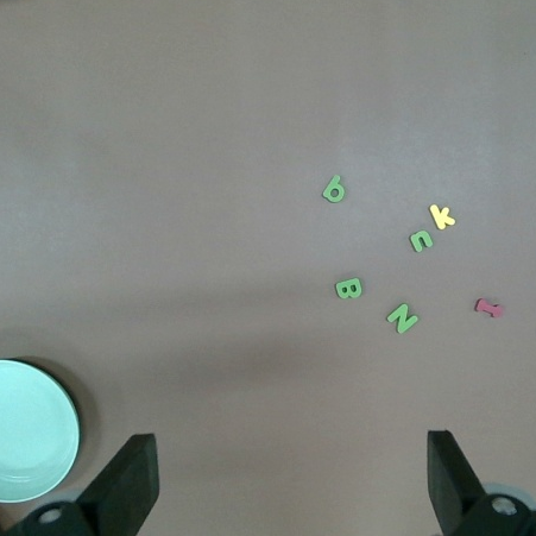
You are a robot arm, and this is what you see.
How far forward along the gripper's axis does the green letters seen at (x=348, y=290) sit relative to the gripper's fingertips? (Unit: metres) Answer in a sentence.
Along where the gripper points, the separation between its tips and the green letters seen at (x=348, y=290) is 0.444 metres.
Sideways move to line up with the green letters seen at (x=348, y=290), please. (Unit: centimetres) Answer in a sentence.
The lateral shift required before the jaws line up with the green letters seen at (x=348, y=290) is 4.8 centimetres right.
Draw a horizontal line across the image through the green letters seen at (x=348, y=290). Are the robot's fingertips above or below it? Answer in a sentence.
The robot's fingertips appear below the green letters seen at (x=348, y=290) in the image.
